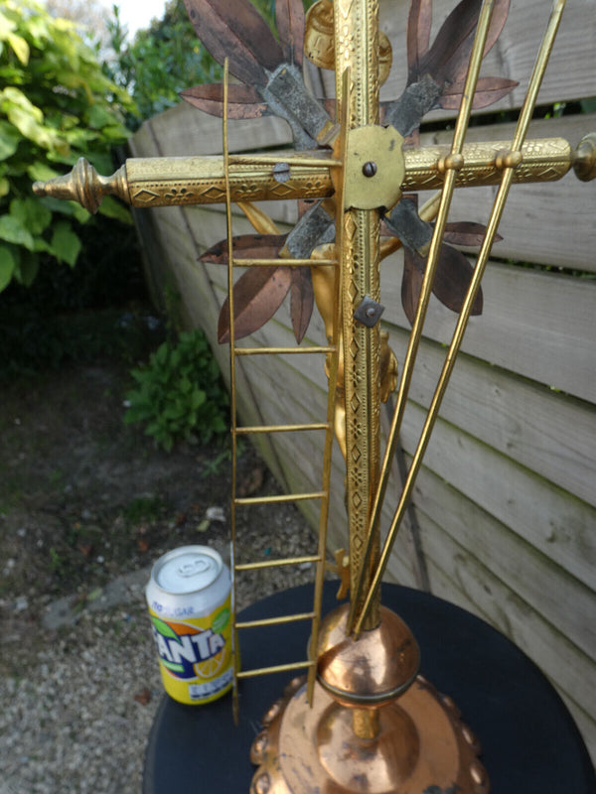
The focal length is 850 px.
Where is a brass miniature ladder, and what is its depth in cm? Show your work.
Pixel: (277, 428)
Edge pixels: (223, 120), (237, 716)
Size in the image = √((237 − 223)² + (716 − 120)²) = 596 px
Physical size ≈ 35.4 cm
Distance from the camera = focal length × physical size / size in the image = 850 × 35.4 / 596 = 50.5 cm
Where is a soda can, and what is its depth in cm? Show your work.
Pixel: (193, 623)
Edge pixels: (185, 546), (199, 703)
Size in the image = √((199 − 185)² + (703 − 546)²) = 158 px
Physical size ≈ 13.1 cm
Distance from the camera = focal length × physical size / size in the image = 850 × 13.1 / 158 = 70.5 cm
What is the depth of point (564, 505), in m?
0.757
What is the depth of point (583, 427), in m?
0.697
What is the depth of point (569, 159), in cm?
46.3
